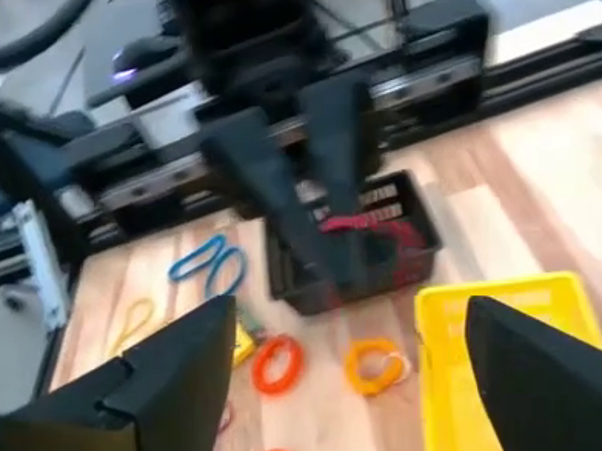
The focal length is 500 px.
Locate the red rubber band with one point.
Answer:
(353,223)

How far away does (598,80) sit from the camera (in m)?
0.583

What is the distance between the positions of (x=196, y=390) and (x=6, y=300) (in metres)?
2.432

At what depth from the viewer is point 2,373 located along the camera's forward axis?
6.092ft

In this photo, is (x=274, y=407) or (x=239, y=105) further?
(x=274, y=407)

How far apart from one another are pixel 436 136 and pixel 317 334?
0.974ft

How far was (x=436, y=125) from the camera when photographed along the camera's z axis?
0.769 ft

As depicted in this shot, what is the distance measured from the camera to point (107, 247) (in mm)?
668

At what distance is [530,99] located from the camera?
0.593 meters

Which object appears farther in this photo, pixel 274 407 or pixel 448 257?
pixel 448 257

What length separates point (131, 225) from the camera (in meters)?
0.235

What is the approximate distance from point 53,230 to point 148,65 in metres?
0.405

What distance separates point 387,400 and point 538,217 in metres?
0.229

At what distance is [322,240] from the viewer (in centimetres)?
17.6

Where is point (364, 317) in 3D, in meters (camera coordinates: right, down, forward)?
(0.058, 0.084, 0.457)

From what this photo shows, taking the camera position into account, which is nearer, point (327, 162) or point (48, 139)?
point (327, 162)

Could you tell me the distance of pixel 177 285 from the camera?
1.871 ft

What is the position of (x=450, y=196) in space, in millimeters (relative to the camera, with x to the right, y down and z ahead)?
(158, -31, 531)
